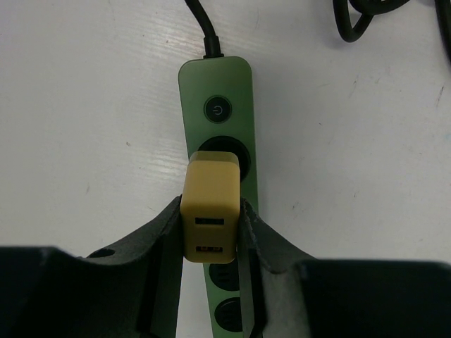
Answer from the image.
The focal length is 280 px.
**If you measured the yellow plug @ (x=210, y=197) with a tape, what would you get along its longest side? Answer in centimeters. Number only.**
5.7

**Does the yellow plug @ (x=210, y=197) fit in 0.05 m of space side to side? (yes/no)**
yes

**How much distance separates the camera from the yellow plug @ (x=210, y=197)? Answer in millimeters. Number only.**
125

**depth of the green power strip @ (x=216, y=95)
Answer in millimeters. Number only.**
170

